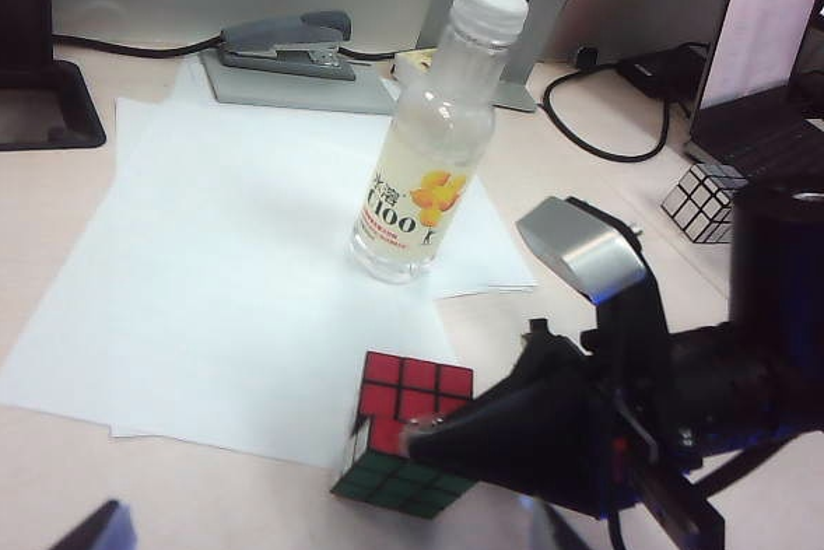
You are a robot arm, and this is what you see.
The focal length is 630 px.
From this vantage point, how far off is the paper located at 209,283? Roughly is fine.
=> The paper located at 209,283 sits about 402 mm away.
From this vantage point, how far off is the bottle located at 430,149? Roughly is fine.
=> The bottle located at 430,149 sits about 379 mm away.
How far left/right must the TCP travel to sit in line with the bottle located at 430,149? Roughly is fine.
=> 31 mm to the right or so.
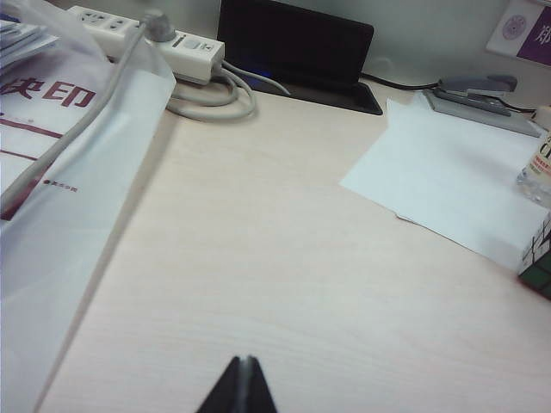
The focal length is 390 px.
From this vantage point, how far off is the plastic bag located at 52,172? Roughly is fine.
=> The plastic bag located at 52,172 sits about 271 mm away.
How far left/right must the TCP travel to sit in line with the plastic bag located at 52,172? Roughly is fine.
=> 151 mm to the left or so.
